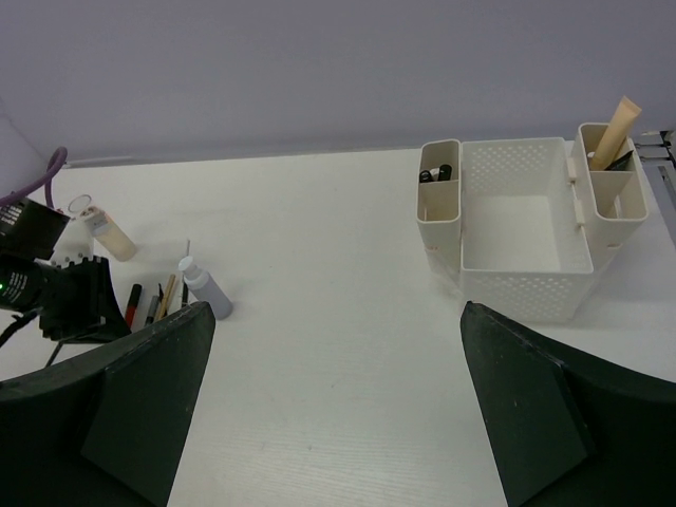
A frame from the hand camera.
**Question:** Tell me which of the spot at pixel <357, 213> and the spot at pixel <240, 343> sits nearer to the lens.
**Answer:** The spot at pixel <240, 343>.

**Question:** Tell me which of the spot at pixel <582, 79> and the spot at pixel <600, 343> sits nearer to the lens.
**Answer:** The spot at pixel <600, 343>.

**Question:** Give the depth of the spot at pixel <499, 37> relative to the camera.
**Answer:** Around 21.8 inches.

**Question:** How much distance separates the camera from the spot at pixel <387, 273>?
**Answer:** Around 21.5 inches.

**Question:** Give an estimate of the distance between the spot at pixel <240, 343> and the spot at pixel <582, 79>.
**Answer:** Around 23.3 inches.

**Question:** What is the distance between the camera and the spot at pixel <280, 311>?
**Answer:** Around 21.5 inches.

